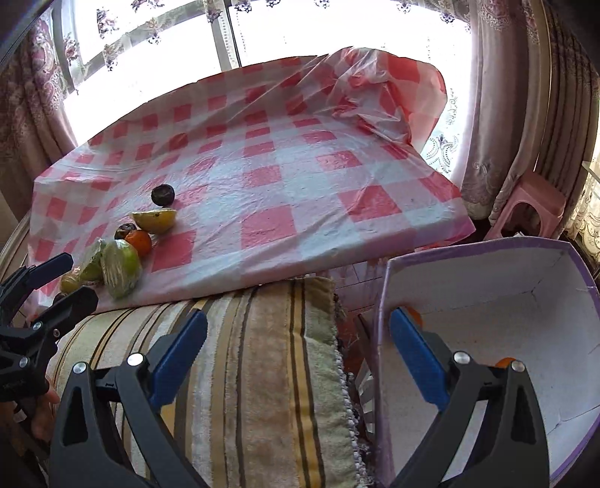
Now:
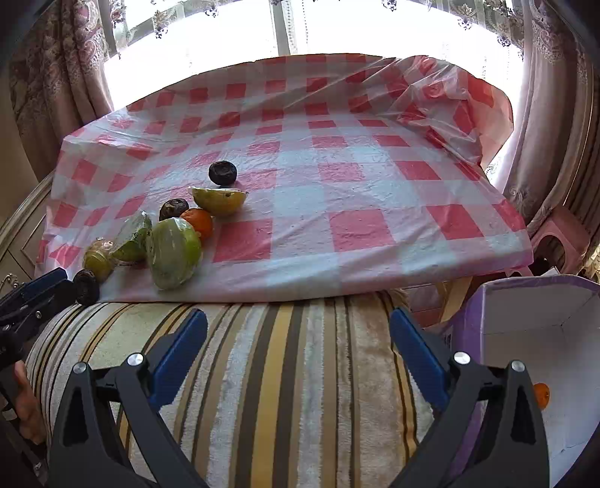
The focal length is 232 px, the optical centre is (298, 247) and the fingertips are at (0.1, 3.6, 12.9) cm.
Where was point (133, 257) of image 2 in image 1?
[97, 277]
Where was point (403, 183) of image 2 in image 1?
[318, 176]
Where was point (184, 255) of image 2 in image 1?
[124, 269]
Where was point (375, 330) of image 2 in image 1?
[271, 314]
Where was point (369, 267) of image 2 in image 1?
[268, 259]
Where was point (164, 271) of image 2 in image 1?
[114, 284]
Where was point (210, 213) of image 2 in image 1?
[148, 232]
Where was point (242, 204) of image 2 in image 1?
[174, 220]
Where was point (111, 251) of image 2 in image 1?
[79, 274]
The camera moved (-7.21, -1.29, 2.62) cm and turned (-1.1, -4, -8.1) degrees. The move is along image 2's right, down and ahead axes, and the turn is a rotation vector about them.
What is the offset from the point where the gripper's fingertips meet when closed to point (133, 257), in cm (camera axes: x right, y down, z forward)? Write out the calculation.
In image 1: (97, 277)
Lens distortion: too large to triangulate
Depth ~ 20.1 cm
Right of the camera ~ -17.6 cm
Down from the camera ~ 1.1 cm
From the fingertips = (right, down, depth) - fingertips = (-17.6, 1.1, 20.1) - (0.1, 3.6, 12.9) = (-17.7, -2.5, 7.2) cm
Would closing now pinch that exact spot? no
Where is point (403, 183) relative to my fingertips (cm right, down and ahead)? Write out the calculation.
In image 1: (318, 176)
Lens distortion: too large to triangulate
Depth ~ 26.5 cm
Right of the camera ~ 13.2 cm
Down from the camera ~ -8.0 cm
From the fingertips = (right, down, depth) - fingertips = (13.2, -8.0, 26.5) - (0.1, 3.6, 12.9) = (13.1, -11.6, 13.6) cm
Would closing now pinch that exact spot? no
